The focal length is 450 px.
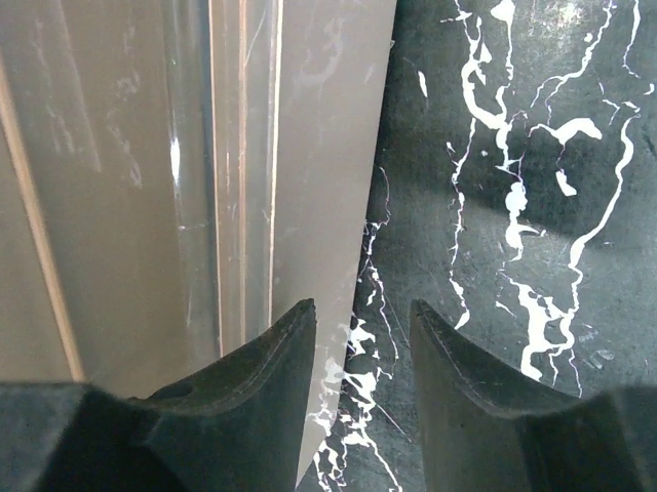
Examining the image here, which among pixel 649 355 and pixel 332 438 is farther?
pixel 332 438

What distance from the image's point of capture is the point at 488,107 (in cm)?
17.0

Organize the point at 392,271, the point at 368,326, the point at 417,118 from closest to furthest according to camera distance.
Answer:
the point at 417,118 → the point at 392,271 → the point at 368,326

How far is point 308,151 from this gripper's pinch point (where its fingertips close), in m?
0.065

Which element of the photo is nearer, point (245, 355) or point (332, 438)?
point (245, 355)

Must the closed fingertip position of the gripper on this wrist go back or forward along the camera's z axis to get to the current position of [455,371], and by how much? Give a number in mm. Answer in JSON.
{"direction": "back", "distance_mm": 66}

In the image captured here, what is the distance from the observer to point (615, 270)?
0.545 feet

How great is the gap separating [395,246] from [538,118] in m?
0.087

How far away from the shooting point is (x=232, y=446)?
0.198 feet

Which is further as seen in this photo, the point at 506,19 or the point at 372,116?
the point at 372,116

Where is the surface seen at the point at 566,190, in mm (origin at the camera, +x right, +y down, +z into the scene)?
(93, -22, 166)

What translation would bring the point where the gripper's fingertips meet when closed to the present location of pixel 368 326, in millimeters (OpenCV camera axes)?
(17, 26, 98)

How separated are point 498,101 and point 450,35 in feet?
0.104

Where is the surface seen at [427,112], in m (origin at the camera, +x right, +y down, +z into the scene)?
(0.042, -0.056, 0.184)

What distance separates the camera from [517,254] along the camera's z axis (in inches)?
7.31

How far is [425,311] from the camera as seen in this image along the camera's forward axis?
4.99 inches

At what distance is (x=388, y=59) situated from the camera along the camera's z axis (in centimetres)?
18.6

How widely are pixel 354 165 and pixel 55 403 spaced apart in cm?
17.5

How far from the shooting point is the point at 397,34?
179mm

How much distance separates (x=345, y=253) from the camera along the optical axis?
220mm

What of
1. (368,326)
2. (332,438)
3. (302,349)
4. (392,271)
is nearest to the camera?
(302,349)

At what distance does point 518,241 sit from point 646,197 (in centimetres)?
4.9

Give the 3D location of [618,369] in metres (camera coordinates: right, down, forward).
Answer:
(0.125, 0.053, 0.180)

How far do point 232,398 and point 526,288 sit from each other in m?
0.157

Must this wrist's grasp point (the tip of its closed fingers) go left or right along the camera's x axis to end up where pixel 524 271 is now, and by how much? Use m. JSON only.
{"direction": "right", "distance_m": 0.080}

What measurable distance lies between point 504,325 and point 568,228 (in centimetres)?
5.6

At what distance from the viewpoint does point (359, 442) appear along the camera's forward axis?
0.955 ft
